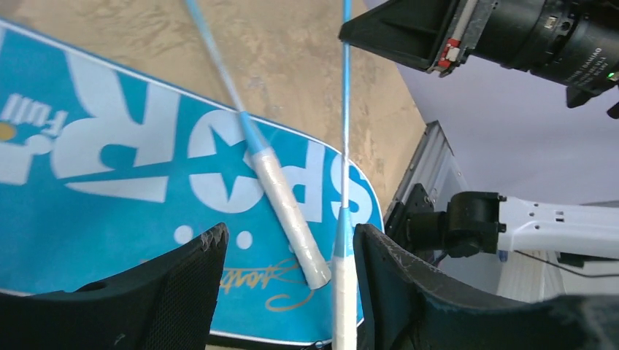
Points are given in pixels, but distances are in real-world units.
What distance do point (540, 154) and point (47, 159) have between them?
782 mm

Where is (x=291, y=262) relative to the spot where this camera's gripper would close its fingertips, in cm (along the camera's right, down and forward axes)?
(-1.7, 6.9, 19.9)

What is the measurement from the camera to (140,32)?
0.283 metres

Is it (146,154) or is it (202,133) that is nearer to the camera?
(146,154)

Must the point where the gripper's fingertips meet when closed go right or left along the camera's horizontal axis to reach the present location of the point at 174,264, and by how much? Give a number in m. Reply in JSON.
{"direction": "left", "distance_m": 0.035}

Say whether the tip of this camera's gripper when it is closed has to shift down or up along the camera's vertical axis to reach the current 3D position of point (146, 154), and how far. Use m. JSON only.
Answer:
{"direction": "up", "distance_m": 0.044}

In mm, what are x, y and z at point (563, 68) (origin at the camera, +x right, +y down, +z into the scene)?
(181, -79, 225)

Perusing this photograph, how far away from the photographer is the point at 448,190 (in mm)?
693

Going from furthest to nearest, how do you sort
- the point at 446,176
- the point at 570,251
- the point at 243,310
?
1. the point at 446,176
2. the point at 570,251
3. the point at 243,310

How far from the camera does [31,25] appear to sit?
0.749 ft

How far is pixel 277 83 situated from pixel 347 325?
0.294 meters

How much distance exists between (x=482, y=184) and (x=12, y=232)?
81.9 centimetres

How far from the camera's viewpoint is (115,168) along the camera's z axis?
241 mm

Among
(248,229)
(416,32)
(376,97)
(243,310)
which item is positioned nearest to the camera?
(416,32)

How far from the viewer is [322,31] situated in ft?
1.569

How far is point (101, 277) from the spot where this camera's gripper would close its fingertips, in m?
0.171

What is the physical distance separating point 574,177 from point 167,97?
0.760m

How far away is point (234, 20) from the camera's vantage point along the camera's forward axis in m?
0.362

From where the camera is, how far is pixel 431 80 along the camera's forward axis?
656mm

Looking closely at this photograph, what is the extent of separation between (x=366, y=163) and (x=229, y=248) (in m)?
0.273

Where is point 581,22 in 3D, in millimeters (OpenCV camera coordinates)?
(180, -105, 209)

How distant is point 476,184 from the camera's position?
76.4 cm

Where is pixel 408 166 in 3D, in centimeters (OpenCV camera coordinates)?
(18.1, -2.2, 60.2)

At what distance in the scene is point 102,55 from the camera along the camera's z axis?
258mm

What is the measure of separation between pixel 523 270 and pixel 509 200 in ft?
1.681

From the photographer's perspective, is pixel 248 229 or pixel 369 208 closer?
pixel 248 229

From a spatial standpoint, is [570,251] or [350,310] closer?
[350,310]
